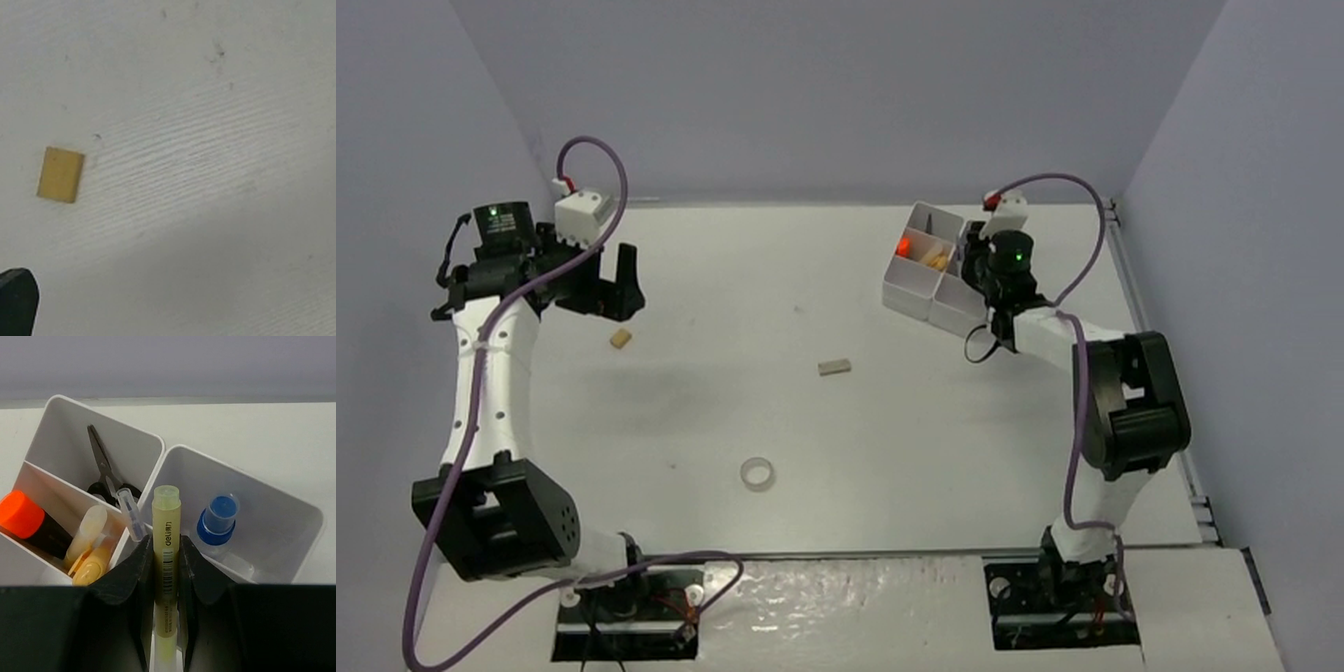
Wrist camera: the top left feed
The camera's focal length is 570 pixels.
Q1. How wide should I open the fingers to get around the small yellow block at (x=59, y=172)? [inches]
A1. 1.0

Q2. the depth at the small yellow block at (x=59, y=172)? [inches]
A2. 14.0

